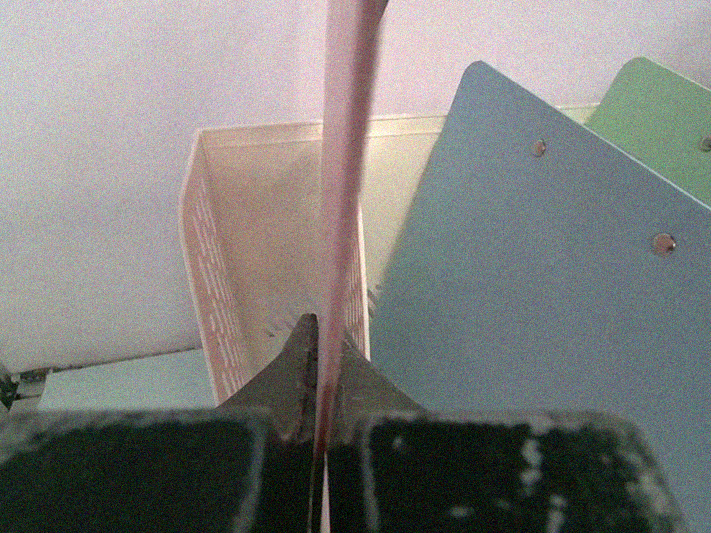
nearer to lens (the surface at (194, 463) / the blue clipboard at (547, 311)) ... The surface at (194, 463).
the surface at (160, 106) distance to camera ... 33.1 cm.
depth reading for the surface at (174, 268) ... 42.7 cm.
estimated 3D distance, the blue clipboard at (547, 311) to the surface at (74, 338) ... 44.0 cm.
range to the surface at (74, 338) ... 45.7 cm.
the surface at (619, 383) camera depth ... 18.1 cm.
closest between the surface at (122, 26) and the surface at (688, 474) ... The surface at (688, 474).
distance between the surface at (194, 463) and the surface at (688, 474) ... 18.3 cm.
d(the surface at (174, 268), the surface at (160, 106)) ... 15.3 cm.
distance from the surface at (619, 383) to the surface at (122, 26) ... 33.2 cm.
